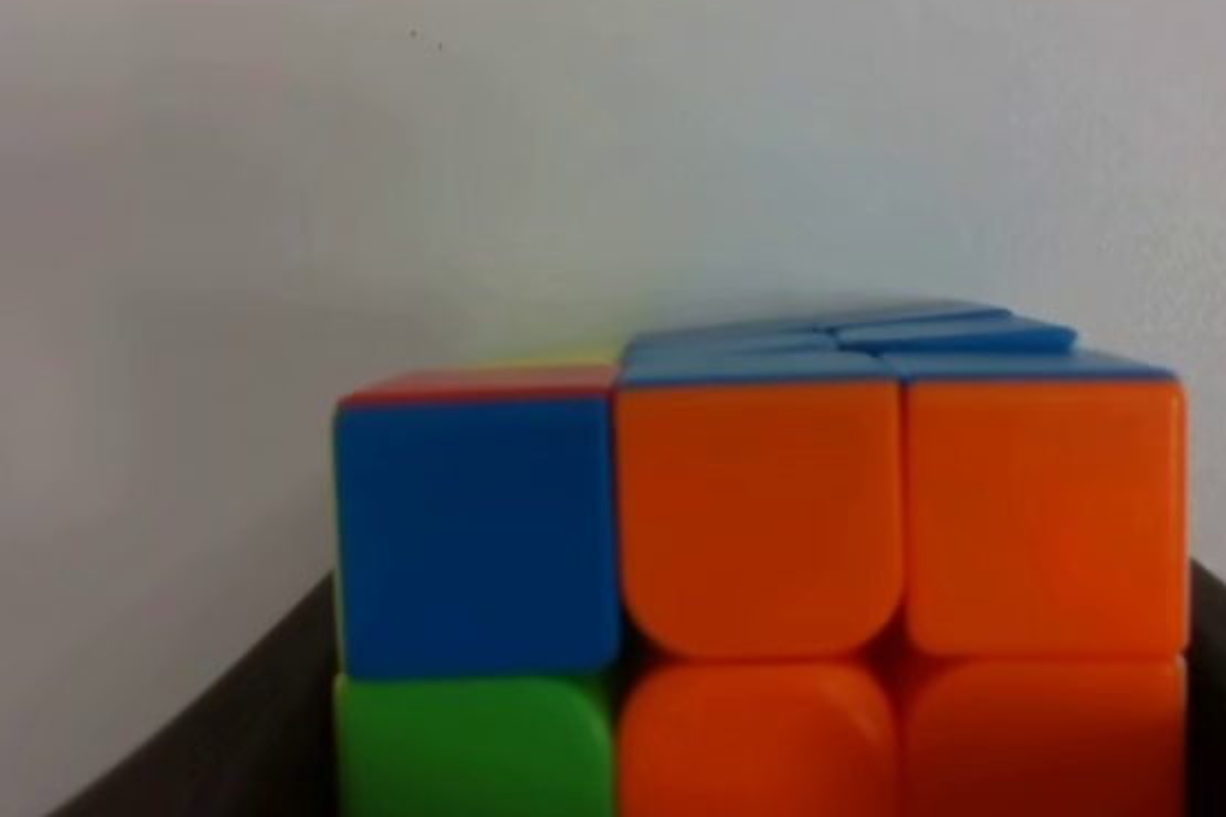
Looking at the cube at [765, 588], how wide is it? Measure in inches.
Best guess: 0.7 in.
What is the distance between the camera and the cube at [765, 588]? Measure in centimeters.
Close to 8.5 cm.
